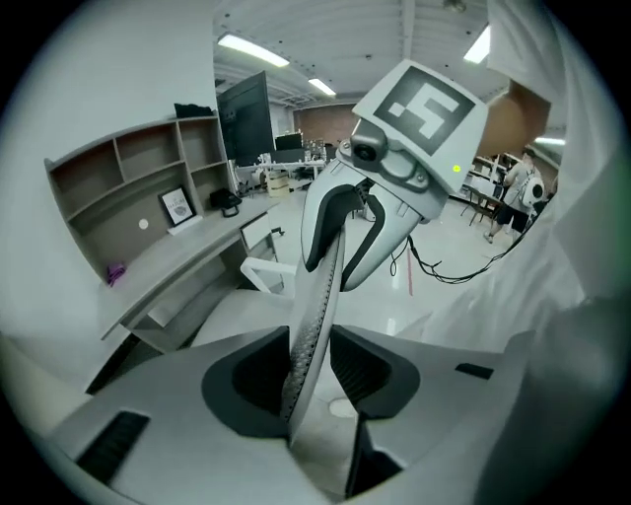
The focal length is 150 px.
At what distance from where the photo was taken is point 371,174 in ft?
0.380

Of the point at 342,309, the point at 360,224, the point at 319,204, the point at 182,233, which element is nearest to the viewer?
the point at 319,204

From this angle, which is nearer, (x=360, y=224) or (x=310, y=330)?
(x=310, y=330)

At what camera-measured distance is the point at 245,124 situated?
0.949m

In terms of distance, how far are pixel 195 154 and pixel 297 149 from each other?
2.226m

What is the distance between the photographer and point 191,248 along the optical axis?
0.499 m

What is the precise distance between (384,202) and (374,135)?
0.176 ft

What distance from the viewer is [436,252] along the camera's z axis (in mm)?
1469

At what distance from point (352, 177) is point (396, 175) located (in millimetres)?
40

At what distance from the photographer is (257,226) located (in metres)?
0.765

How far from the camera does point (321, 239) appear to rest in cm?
14.7

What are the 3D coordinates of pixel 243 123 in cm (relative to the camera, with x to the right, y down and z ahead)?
(-58.3, -109.1, 94.6)

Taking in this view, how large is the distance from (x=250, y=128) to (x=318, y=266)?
1422 mm

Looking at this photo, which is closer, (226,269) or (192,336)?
(192,336)

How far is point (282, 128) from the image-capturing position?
3.949 metres

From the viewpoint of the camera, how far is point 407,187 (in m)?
0.104

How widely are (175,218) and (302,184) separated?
3753 millimetres

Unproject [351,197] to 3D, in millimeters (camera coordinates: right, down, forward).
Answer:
(43, -61, 154)

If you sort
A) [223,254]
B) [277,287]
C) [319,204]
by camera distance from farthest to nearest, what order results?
[277,287] > [223,254] > [319,204]

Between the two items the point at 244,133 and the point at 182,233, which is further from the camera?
the point at 244,133

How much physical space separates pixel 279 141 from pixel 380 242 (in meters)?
3.289

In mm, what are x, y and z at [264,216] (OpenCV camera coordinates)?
(-266, -205, 794)

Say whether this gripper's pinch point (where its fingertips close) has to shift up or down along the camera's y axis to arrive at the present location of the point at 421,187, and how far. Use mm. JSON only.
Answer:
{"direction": "up", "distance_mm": 105}

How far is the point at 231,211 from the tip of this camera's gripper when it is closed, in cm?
83.8

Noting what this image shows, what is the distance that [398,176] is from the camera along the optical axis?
0.099 metres

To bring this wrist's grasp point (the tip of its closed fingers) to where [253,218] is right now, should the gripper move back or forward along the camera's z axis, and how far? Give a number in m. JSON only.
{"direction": "forward", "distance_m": 0.615}

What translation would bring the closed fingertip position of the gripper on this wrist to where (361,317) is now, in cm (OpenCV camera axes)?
(33.5, 39.6, 85.7)
